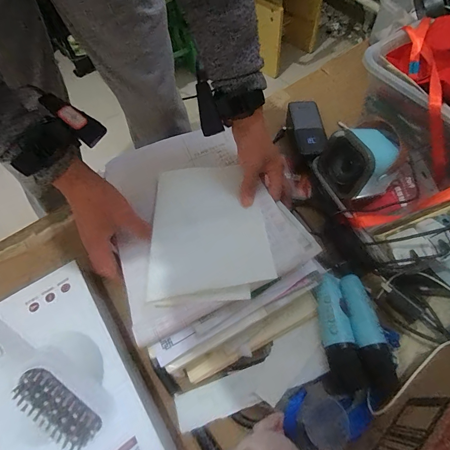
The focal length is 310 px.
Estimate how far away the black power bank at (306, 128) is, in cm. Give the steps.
Endpoints: (297, 101), (313, 156)
True span ≈ 10.0 cm
Span in pixels = √((313 - 297)² + (156 - 101)²) = 57 px
Distance = focal length · true span / span in pixels = 310 · 10.0 / 57 = 54.4 cm
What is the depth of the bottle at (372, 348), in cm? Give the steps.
Endpoints: (351, 274), (390, 398)
True span ≈ 15.8 cm
Span in pixels = √((390 - 351)² + (398 - 274)²) = 130 px
Distance = focal length · true span / span in pixels = 310 · 15.8 / 130 = 37.7 cm
